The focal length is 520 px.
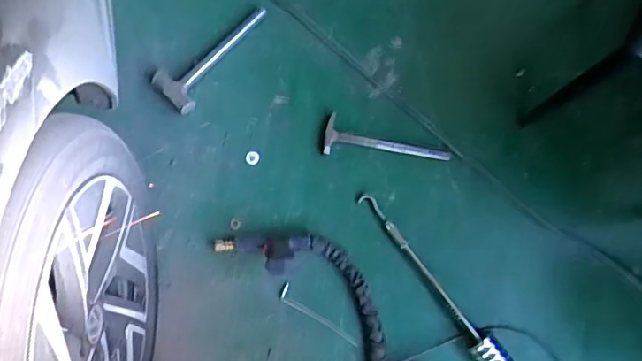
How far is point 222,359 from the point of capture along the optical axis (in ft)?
3.687

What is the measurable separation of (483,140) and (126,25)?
2.890 ft

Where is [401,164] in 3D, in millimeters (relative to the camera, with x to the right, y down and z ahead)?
(188, -38, 1210)

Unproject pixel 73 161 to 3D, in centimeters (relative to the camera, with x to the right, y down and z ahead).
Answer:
(-32.4, -2.5, 67.7)

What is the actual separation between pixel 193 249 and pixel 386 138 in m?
0.513

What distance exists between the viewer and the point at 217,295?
1141 millimetres

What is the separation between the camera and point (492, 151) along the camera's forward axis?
1189mm

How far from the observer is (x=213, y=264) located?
1147 millimetres

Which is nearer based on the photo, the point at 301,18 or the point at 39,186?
the point at 39,186

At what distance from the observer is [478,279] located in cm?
120.4

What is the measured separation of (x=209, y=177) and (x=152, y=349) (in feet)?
1.271

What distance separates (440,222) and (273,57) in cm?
55.7

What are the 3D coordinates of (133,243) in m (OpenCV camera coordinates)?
(-0.368, 0.124, 1.015)

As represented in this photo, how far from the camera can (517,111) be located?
1.217 meters

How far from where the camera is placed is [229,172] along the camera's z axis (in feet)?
3.913

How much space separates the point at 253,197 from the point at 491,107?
59.1 cm

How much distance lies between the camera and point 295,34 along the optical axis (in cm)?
124.4

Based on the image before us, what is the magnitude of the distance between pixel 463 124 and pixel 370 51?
28.2 cm

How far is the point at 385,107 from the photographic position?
122.3cm

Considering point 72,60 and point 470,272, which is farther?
point 470,272
